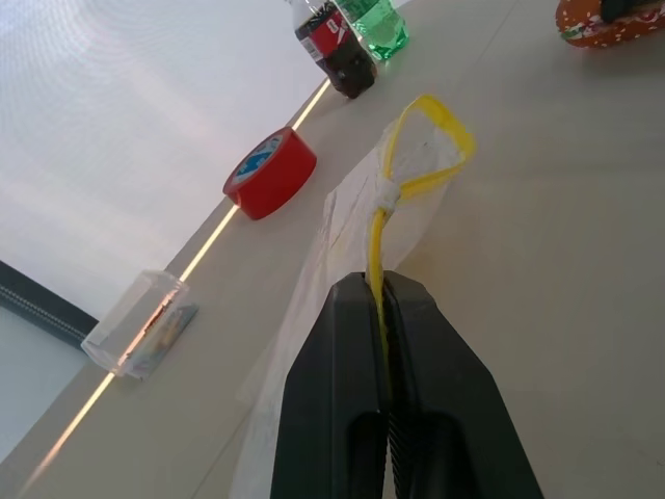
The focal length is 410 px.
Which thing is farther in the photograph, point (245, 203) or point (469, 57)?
point (245, 203)

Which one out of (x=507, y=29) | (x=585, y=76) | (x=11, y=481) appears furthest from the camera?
(x=11, y=481)

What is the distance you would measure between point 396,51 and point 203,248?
39.0 cm

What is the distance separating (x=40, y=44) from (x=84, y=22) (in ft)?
0.256

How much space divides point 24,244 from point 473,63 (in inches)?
28.53

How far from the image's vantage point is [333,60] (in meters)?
0.524

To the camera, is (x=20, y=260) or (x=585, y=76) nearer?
(x=585, y=76)

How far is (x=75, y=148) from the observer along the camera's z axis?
687 millimetres

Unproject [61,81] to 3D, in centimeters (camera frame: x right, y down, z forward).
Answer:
(-44.6, -27.6, 66.1)

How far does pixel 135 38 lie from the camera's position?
0.712 meters

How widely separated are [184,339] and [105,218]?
1.456ft

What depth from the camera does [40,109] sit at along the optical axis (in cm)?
65.1

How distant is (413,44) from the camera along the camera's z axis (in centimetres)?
55.8

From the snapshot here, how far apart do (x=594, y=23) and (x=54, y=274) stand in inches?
31.85

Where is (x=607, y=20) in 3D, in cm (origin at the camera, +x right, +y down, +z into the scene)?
(15.9, -13.5, 23.8)

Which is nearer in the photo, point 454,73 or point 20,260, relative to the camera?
point 454,73

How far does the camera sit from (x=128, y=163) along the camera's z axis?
74.2 cm

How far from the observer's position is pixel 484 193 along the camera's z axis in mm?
237

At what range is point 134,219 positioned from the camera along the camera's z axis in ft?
2.516

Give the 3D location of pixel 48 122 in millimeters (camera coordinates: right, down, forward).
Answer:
(-467, -209, 660)

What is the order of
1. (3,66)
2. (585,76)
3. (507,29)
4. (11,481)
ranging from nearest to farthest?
1. (585,76)
2. (507,29)
3. (11,481)
4. (3,66)

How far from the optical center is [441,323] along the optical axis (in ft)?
0.237

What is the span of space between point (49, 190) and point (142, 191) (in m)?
0.148
